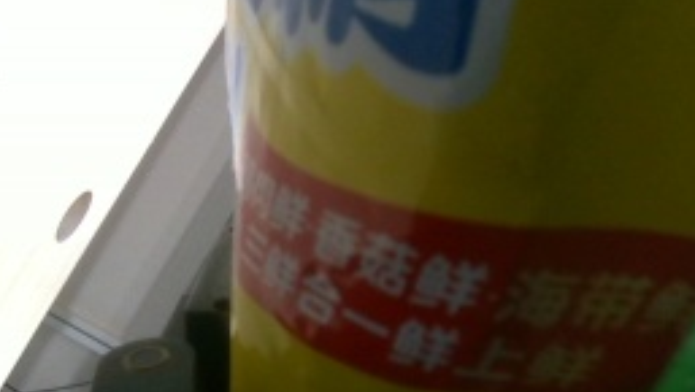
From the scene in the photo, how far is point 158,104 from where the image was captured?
533mm

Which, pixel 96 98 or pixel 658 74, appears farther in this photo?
pixel 96 98

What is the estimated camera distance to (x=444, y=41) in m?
0.047

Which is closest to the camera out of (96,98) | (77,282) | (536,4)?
(536,4)

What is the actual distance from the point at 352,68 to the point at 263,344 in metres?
0.032

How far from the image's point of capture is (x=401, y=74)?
0.159ft

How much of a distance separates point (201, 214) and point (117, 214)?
0.703 ft

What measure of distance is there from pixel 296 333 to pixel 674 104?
1.57 inches

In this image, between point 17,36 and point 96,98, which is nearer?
point 17,36

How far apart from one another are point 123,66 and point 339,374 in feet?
1.321

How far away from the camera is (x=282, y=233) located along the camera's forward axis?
58mm

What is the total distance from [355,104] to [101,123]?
427 mm

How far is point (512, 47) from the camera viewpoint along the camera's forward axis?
0.046 metres

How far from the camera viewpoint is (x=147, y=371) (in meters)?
0.071

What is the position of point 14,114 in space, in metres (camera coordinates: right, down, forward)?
(-0.181, -0.044, 0.312)

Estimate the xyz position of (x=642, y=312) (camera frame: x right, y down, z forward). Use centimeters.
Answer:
(2.7, 1.1, 5.4)

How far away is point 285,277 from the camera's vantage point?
59 mm

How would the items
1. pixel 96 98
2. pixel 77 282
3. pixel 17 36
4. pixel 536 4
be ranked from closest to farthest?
pixel 536 4, pixel 17 36, pixel 96 98, pixel 77 282

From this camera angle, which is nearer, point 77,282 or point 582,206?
point 582,206

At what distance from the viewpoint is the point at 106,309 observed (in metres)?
1.540

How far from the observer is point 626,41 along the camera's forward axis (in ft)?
0.148

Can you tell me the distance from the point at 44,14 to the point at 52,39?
2.1 cm

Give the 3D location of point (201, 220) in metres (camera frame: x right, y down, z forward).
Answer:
(-0.395, 0.067, 1.569)
